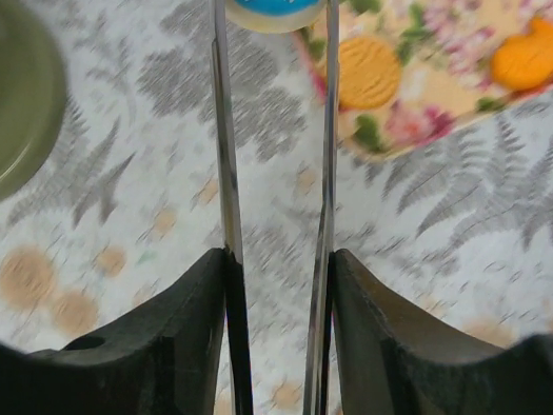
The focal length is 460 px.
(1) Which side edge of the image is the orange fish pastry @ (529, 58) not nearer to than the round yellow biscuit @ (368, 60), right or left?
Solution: left
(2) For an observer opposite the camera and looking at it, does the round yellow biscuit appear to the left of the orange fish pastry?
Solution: no
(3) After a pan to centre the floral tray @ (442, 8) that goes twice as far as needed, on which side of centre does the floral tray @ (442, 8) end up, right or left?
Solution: left
